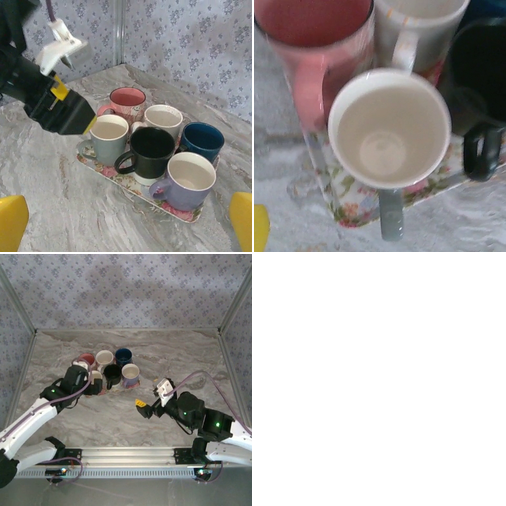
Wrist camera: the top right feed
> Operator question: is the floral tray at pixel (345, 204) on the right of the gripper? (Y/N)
N
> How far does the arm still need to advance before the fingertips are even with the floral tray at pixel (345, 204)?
118 millimetres
